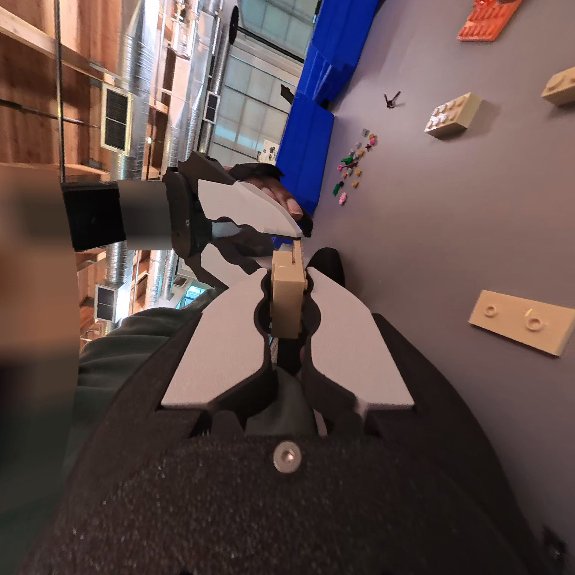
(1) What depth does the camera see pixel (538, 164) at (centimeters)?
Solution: 10.5 centimeters
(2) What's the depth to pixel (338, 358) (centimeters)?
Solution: 7.5 centimeters
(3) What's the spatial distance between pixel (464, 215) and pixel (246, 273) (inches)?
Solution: 5.4 inches
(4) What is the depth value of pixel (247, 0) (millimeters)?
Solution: 4898 millimeters
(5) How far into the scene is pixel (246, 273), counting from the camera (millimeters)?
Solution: 171 millimeters
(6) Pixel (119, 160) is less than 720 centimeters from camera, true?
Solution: Yes
